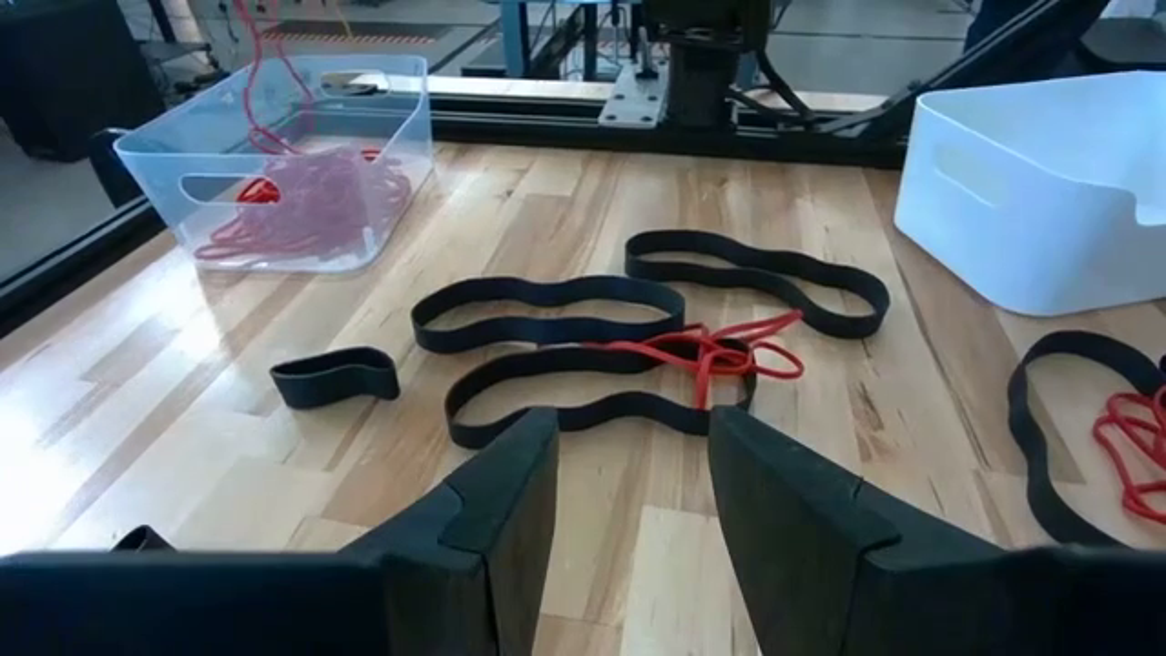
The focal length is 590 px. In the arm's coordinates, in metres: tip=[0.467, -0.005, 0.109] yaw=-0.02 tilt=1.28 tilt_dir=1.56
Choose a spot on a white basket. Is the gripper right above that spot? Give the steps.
White basket: pixel (1033, 172)
Spot straight below the gripper: below the image
Gap right in the image ~ 0.204 m
Gap up in the image ~ 0.196 m
Image right, in the arm's axes = (cos(yaw), sin(yaw)) = (cos(-0.02), sin(-0.02)) = (1.000, -0.020)
Image up, in the arm's axes = (-sin(yaw), cos(yaw)) = (0.020, 1.000)
Move = gap right * image right + gap up * image up = 0.204 * (1.000, -0.020) + 0.196 * (0.020, 1.000) = (0.208, 0.192) m
New position = tip + move = (0.467, -0.005) + (0.208, 0.192) = (0.675, 0.187) m
Length of the move = sqrt(0.208**2 + 0.192**2) = 0.283 m
Lined up (within 0.02 m)? 0.283 >= 0.02, so no
